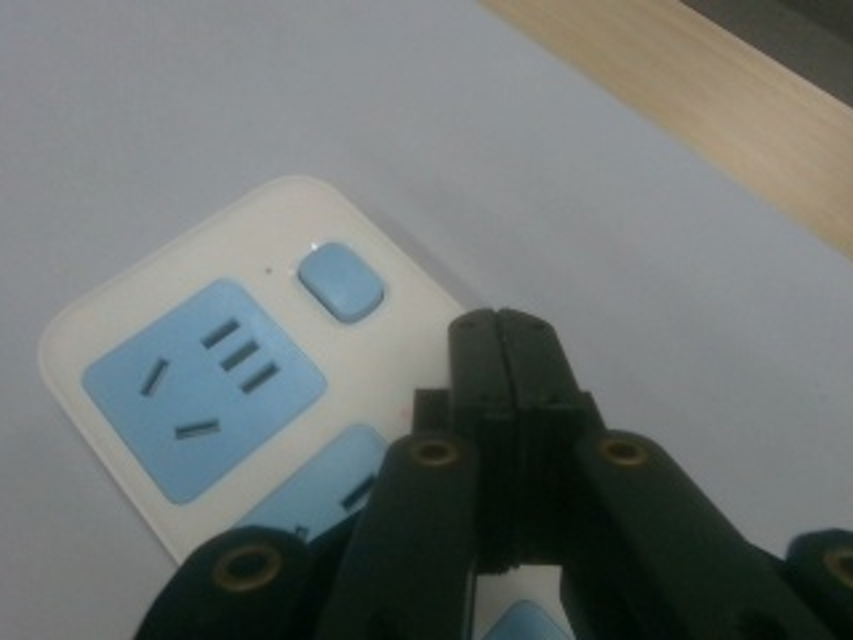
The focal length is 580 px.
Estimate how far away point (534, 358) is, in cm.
8.9
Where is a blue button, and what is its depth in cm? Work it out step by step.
Position in the image: (339, 281)
Edges: (321, 302), (360, 263)
Apparent size = sqrt((360 - 321)**2 + (302 - 263)**2) = 55 px
Actual size ~ 1.2 cm
Depth = focal length * actual size / apparent size = 580 * 1.2 / 55 = 12.7 cm
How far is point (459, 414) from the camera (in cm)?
7.8
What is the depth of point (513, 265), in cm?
16.5
